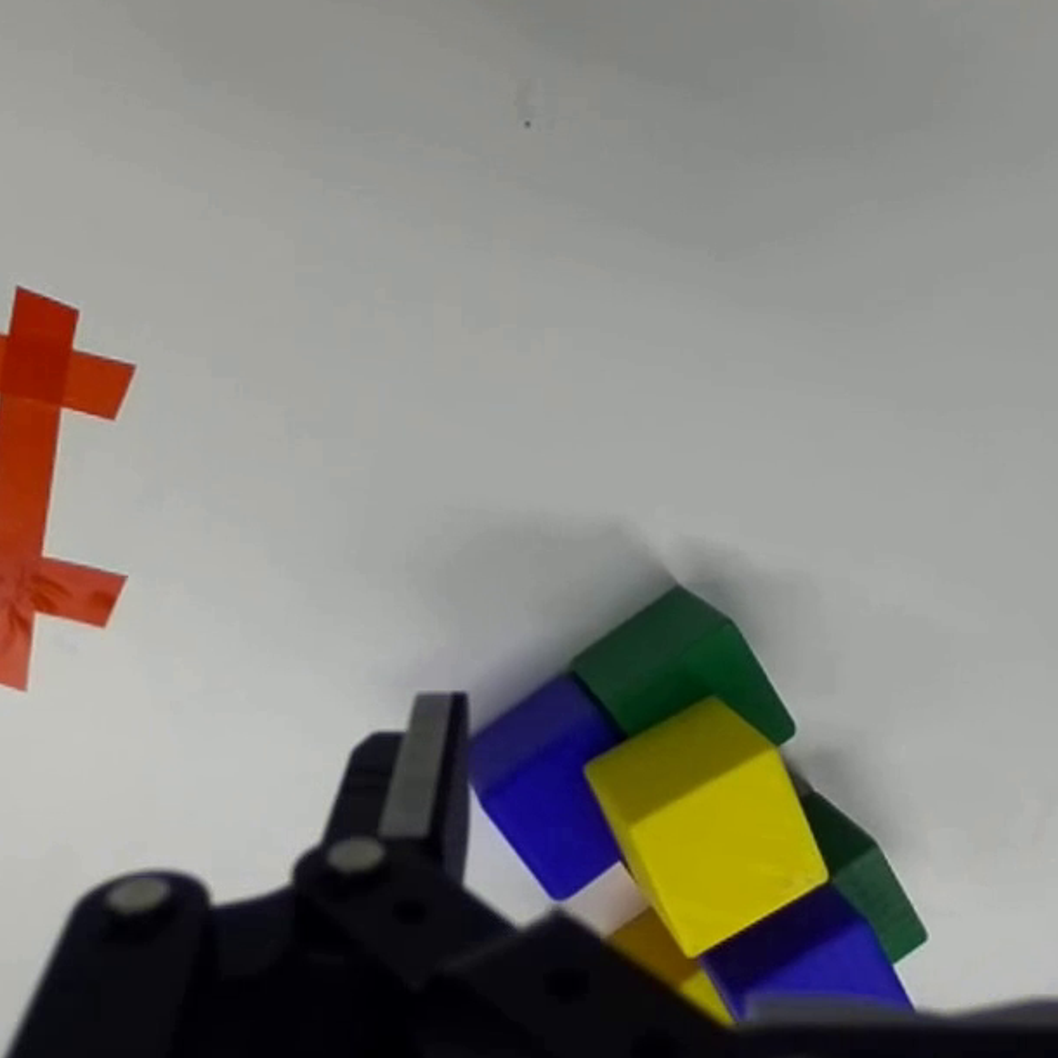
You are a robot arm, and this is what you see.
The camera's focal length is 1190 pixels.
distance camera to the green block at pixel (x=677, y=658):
38 cm
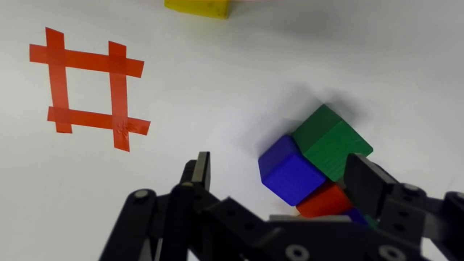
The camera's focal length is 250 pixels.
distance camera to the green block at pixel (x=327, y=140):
24 cm
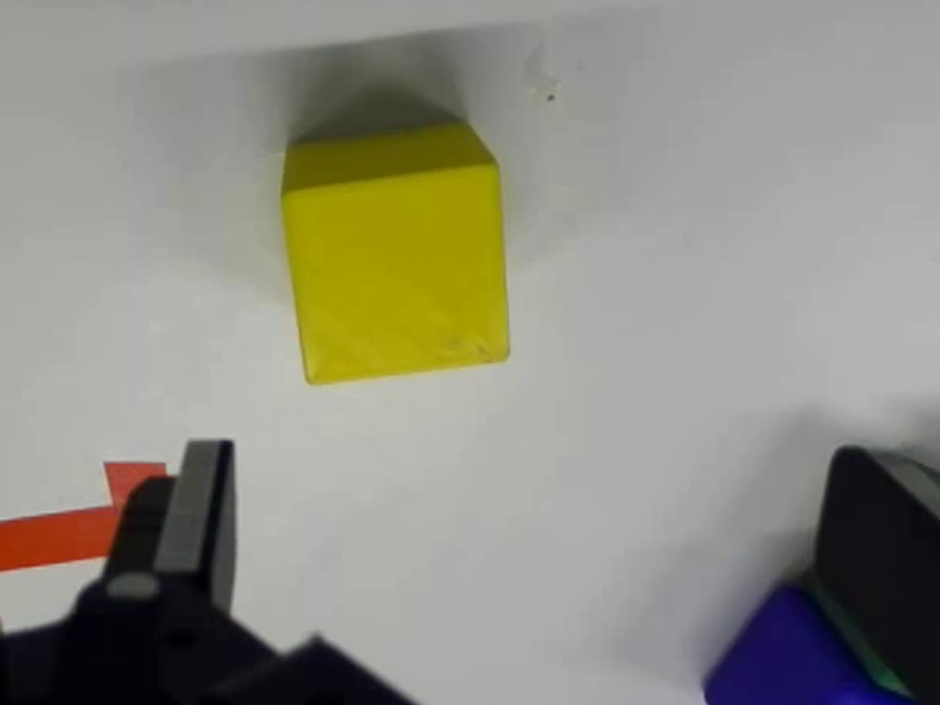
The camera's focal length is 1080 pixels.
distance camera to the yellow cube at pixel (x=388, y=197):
24 cm
